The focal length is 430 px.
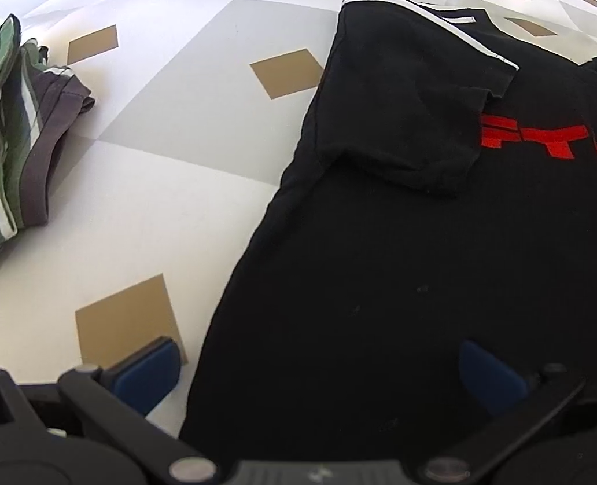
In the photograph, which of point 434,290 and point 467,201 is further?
point 467,201

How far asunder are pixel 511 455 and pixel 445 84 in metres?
0.23

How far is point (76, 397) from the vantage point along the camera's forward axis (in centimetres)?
7.7

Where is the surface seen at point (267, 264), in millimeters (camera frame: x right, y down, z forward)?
(-12, 9, 174)

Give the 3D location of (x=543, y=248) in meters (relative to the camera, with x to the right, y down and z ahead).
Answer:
(0.113, 0.003, 0.177)

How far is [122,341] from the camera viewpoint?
0.16m

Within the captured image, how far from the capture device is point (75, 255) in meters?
0.18

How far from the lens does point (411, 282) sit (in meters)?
0.17

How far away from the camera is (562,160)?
0.21 m

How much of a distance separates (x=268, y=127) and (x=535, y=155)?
0.15 meters

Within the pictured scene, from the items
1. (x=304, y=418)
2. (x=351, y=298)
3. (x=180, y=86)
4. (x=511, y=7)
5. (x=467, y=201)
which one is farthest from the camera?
(x=511, y=7)

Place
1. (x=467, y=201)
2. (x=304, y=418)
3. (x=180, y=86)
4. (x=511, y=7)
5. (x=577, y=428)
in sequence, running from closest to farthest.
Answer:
1. (x=577, y=428)
2. (x=304, y=418)
3. (x=467, y=201)
4. (x=180, y=86)
5. (x=511, y=7)

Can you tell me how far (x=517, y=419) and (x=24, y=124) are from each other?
0.850ft

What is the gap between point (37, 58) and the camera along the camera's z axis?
0.783ft

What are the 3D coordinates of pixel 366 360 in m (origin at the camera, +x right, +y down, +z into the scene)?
(0.025, 0.043, 0.153)

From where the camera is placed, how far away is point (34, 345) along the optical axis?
0.16 m

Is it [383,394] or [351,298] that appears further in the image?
[351,298]

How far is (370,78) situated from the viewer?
0.774 ft

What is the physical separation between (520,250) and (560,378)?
0.344 ft

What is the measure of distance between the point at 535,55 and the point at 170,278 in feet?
0.94

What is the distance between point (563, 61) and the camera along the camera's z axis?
0.27 m

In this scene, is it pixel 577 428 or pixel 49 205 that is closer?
pixel 577 428

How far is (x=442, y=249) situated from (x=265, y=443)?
0.353ft
